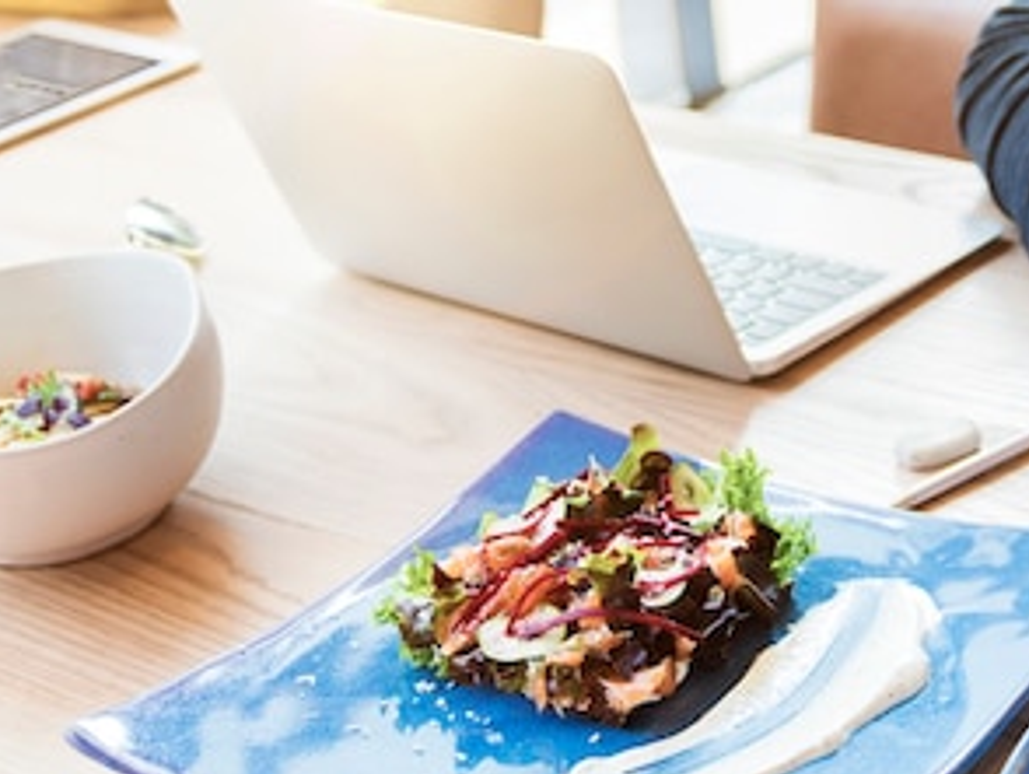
nearer the camera? the surface at column 617, row 229 or the open sandwich with salad located at column 607, row 586 The open sandwich with salad located at column 607, row 586
Estimate depth: the blue square plate located at column 481, row 751. About 972 mm
Measure the straight-line distance from the blue square plate located at column 481, row 751 to the open sandwich with salad located at column 607, row 586. About 67 mm
